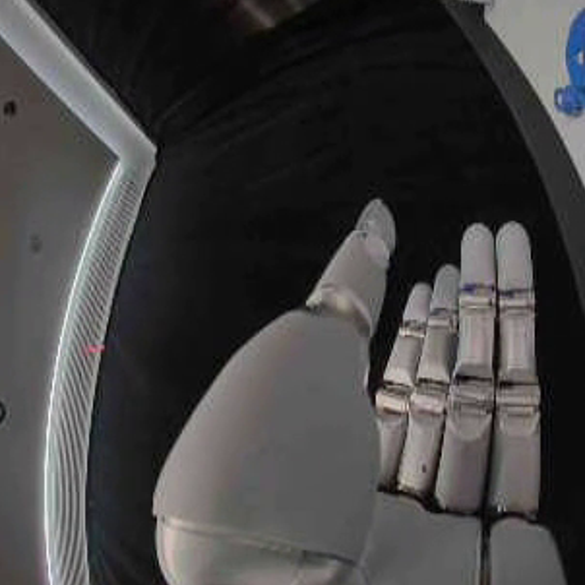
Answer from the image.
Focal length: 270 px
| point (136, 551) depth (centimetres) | 69.9 |
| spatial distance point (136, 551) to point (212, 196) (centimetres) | 119.7 |
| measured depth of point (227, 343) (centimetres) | 81.2 |
